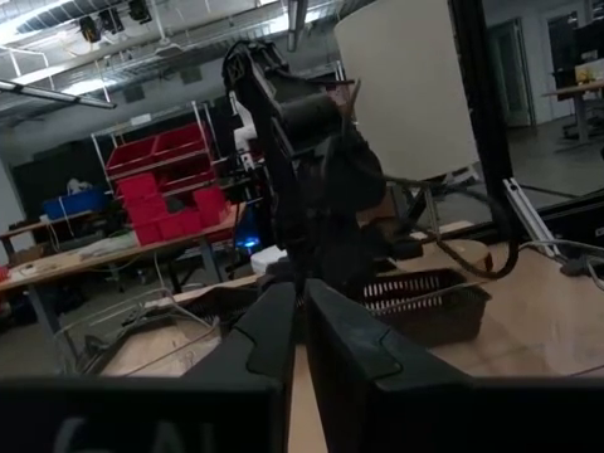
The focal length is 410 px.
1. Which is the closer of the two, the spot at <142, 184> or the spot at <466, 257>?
The spot at <466, 257> is the nearer one.
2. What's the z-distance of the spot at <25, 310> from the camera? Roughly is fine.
Looks like 4.0 metres.
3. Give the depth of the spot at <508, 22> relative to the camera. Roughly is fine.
Its depth is about 5.0 metres.
